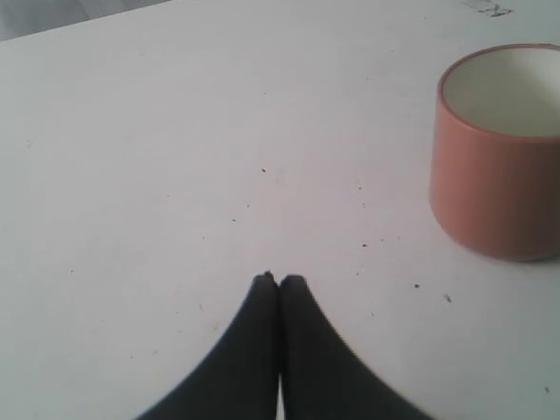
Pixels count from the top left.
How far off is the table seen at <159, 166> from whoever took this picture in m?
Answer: 0.379m
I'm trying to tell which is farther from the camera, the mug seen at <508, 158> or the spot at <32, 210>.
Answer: The spot at <32, 210>
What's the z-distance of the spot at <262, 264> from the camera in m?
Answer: 0.285m
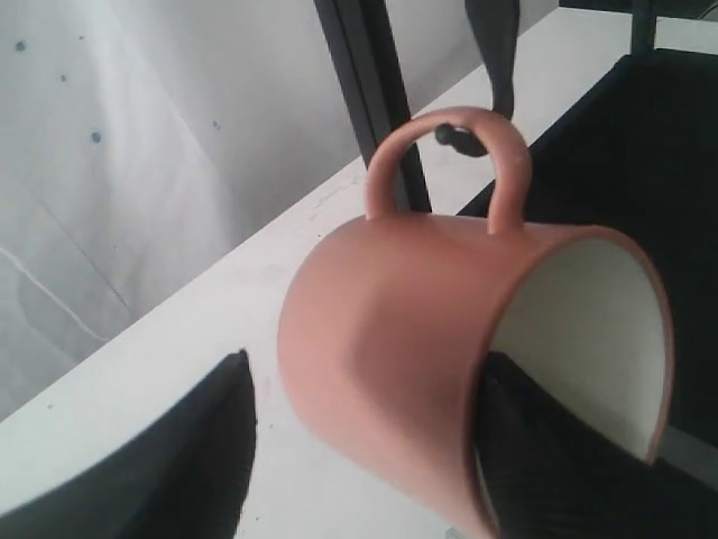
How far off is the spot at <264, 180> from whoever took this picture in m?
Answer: 0.701m
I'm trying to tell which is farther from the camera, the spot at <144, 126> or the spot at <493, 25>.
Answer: The spot at <144, 126>
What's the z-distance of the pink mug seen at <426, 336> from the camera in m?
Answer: 0.118m
